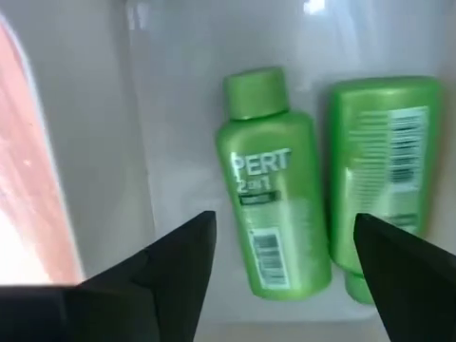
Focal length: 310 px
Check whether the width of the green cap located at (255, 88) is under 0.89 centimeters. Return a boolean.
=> false
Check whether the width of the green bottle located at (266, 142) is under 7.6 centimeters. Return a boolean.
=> true
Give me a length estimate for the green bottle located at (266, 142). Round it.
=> 9 centimeters
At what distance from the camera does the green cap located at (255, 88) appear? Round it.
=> 11 centimeters
